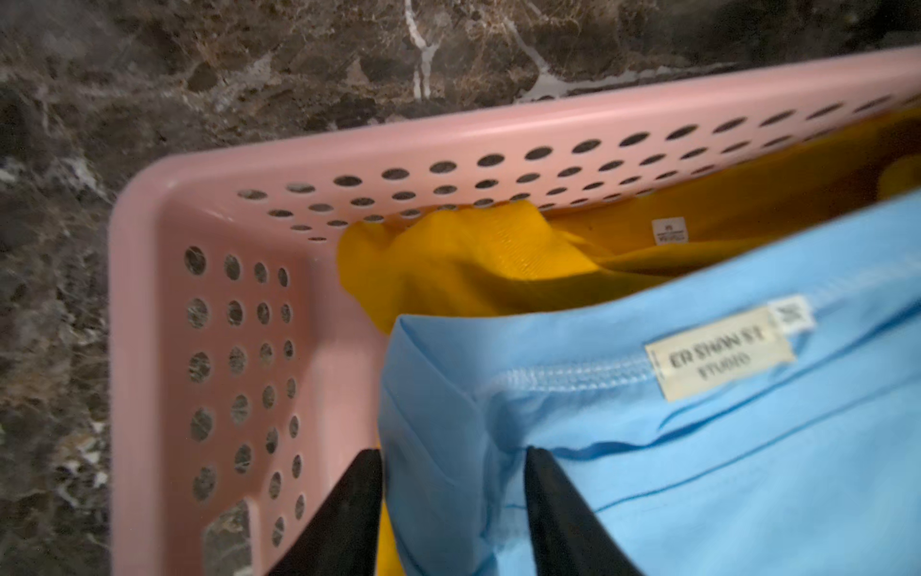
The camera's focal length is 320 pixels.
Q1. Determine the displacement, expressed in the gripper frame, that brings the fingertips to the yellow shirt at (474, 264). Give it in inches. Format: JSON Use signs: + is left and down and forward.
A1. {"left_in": -0.3, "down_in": -1.5, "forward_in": 1.8}

